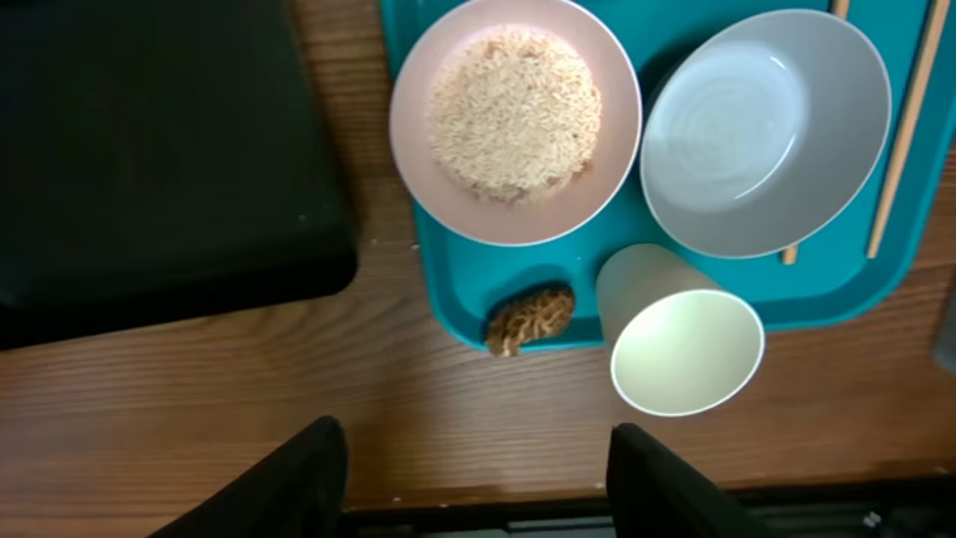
Question: Would you say the teal tray near <811, 293> is left or right of the gripper? Format: JSON
Answer: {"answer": "right"}

Question: Range to the teal tray near <811, 293>? In m, please. Format: JSON
Answer: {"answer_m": 0.327}

